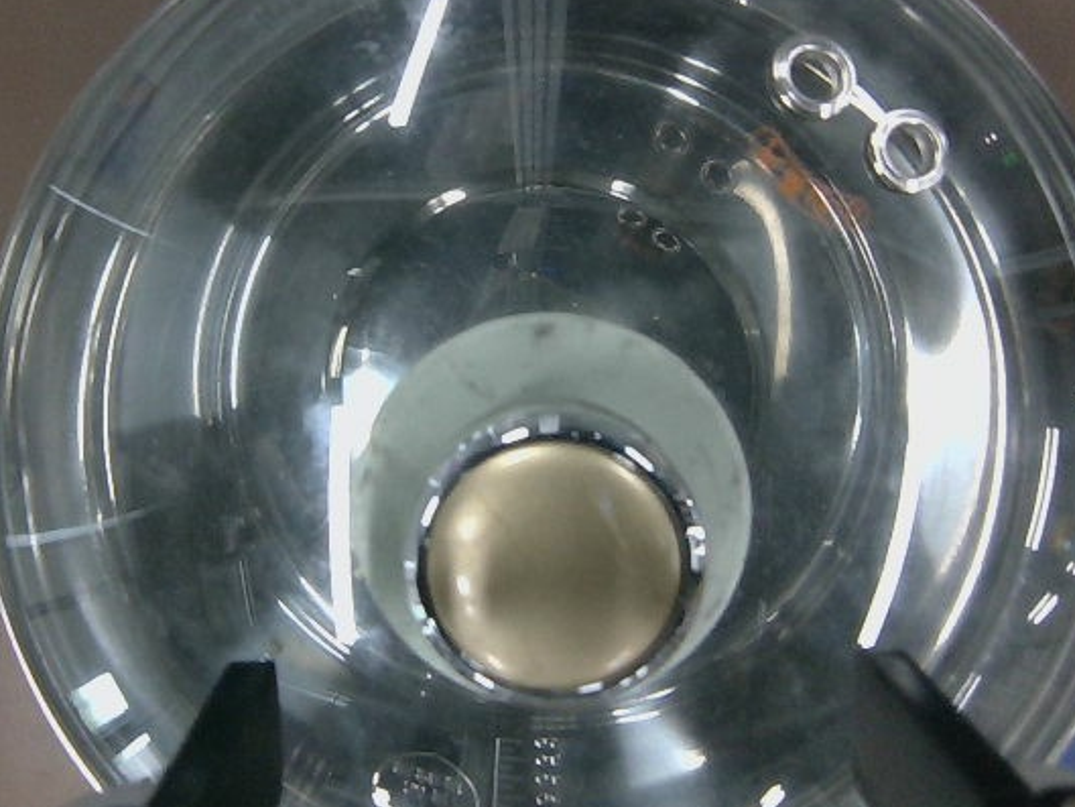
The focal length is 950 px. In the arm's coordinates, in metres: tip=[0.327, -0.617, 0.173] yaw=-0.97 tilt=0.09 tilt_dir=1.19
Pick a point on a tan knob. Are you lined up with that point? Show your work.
Tan knob: at (557, 568)
Spot straight below the gripper: (559, 673)
Error right in the image ~ 0.000 m
Error up in the image ~ 0.024 m
Image right, in the arm's axes = (cos(yaw), sin(yaw)) = (cos(-0.97), sin(-0.97)) = (0.565, -0.825)
Image up, in the arm's axes = (-sin(yaw), cos(yaw)) = (0.825, 0.565)
Move = error right * image right + error up * image up = 0.000 * (0.565, -0.825) + 0.024 * (0.825, 0.565) = (0.020, 0.014) m
Goal = tip + move = (0.327, -0.617) + (0.020, 0.014) = (0.347, -0.603) m
Distance to move = sqrt(0.020**2 + 0.014**2) = 0.024 m
Lined up (within 0.02 m)? 0.024 >= 0.02, so no
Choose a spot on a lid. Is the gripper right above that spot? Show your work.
Lid: at (240, 251)
Spot straight below the gripper: (559, 673)
Error right in the image ~ -0.082 m
Error up in the image ~ 0.078 m
Image right, in the arm's axes = (cos(yaw), sin(yaw)) = (cos(-0.97), sin(-0.97)) = (0.565, -0.825)
Image up, in the arm's axes = (-sin(yaw), cos(yaw)) = (0.825, 0.565)
Move = error right * image right + error up * image up = -0.082 * (0.565, -0.825) + 0.078 * (0.825, 0.565) = (0.018, 0.112) m
Goal = tip + move = (0.327, -0.617) + (0.018, 0.112) = (0.345, -0.505) m
Distance to move = sqrt(0.018**2 + 0.112**2) = 0.113 m
Lined up (within 0.02 m)? 0.113 >= 0.02, so no
